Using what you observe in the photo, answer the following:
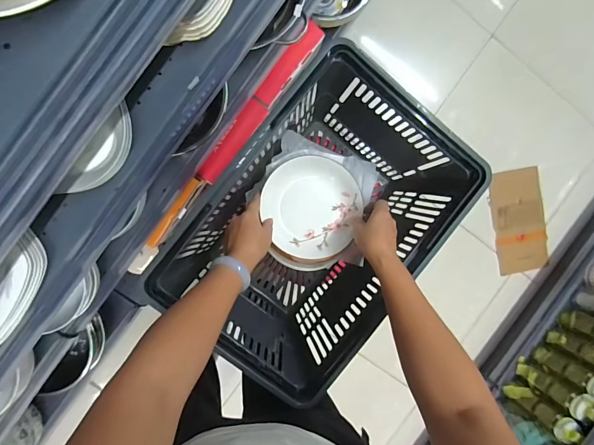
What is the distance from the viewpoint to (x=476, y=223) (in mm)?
1284

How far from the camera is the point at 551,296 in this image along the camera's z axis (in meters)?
1.18

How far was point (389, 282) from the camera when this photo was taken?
47.8 centimetres

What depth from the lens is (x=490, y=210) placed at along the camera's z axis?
1249mm

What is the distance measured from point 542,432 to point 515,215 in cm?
66.2

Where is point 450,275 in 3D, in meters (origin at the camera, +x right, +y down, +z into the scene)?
(0.599, 0.207, 1.374)

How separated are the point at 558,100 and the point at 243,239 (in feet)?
4.75

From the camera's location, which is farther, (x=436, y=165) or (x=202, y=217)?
(x=436, y=165)

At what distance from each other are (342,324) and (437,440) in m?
0.23

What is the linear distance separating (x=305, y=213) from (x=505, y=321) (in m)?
0.99

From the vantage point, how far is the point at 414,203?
646 millimetres

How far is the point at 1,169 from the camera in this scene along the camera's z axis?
0.26m

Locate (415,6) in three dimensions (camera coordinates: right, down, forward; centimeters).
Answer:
(73.5, -134.1, 218.1)

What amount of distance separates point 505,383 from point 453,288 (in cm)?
35.8

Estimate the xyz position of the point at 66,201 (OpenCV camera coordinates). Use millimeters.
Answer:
(-319, -28, 485)

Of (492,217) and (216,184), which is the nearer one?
(216,184)

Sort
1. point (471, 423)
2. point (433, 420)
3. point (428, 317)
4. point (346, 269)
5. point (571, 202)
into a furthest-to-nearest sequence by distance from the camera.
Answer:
point (571, 202) > point (346, 269) > point (428, 317) > point (433, 420) > point (471, 423)

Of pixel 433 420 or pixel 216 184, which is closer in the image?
pixel 433 420

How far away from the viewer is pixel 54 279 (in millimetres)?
494

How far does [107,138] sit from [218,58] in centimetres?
19.2

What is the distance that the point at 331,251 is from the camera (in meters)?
0.59

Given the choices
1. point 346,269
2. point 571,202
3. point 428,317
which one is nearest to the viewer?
point 428,317

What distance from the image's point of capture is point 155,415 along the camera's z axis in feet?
0.94
